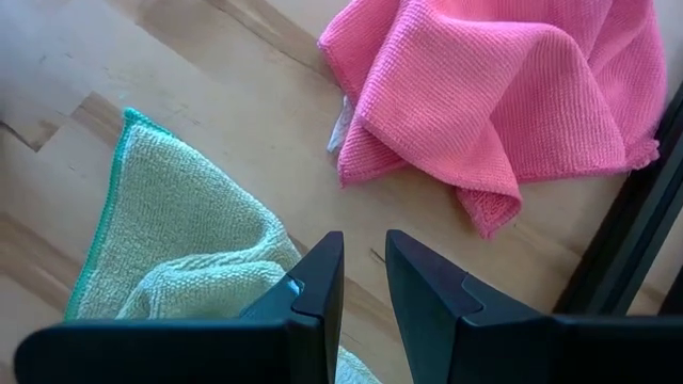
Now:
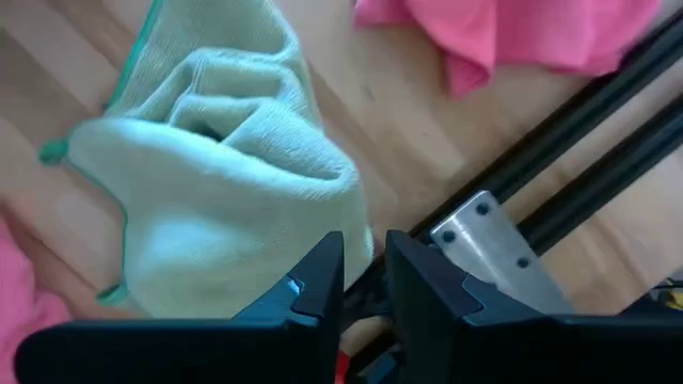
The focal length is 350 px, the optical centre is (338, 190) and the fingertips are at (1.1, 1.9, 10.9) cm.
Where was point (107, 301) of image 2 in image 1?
out of view
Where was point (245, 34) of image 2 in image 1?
[214, 232]
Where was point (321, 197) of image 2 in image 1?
out of view
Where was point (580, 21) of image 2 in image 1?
[597, 118]
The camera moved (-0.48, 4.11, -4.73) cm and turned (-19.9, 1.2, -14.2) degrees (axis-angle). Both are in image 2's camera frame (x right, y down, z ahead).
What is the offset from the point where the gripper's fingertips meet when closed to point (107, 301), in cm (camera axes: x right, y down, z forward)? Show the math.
Match in image 1: out of view, so can't triangulate
Depth by eye ≈ 22.1 cm
Right of the camera ≈ -14.8 cm
Down from the camera ≈ 7.1 cm
From the fingertips = (right, down, depth) - fingertips = (-14.8, 7.1, 22.1) - (1.1, 1.9, 10.9) = (-15.9, 5.2, 11.2) cm
Between the fingers? no
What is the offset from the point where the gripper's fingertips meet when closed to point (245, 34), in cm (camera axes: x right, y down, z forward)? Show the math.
Match in image 1: (214, 232)
Lens distortion: small
With the camera's turn undone = (214, 232) rotated by (19.9, -1.2, 14.2) degrees = (210, 75)
Disparity in y = 75 - 34 = 41 px
Pixels from centre = 75 - 190 = -115 px
Depth = (focal length × move down - pixels from centre × move ahead) / disparity = (350 × 4.11 - (-115) × (-4.73)) / 41 = (1438.5 - 543.95) / 41 = 894.55 / 41 = 21.8 cm
Right of the camera = (x - centre x) × depth / focal length = (245 - 338) × 21.8 / 350 = -5.8 cm
Down from the camera = (y - centre y) × depth / focal length = (34 - 190) × 21.8 / 350 = -9.7 cm
From the fingertips = (right, down, depth) - fingertips = (-5.8, -9.7, 21.8) - (1.1, 1.9, 10.9) = (-6.9, -11.6, 10.9) cm
Between the fingers? no
